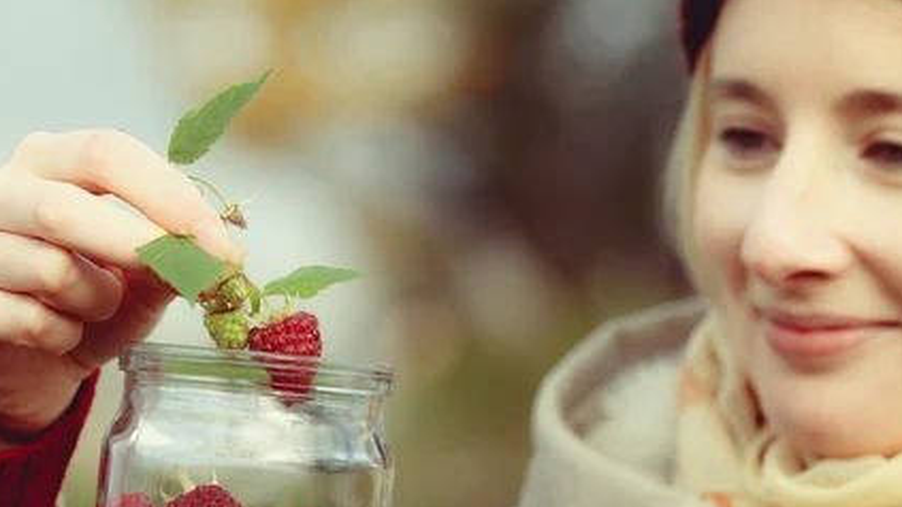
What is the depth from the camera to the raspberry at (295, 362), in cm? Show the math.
Opposite edges: (289, 313), (288, 406)
Real span across the view ~ 2.4 cm
Apparent span = sqrt((289 - 288)**2 + (406 - 313)**2) = 93 px
Focal length ~ 2500 px
Depth = focal length * real span / apparent span = 2500 * 2.4 / 93 = 64.5 cm
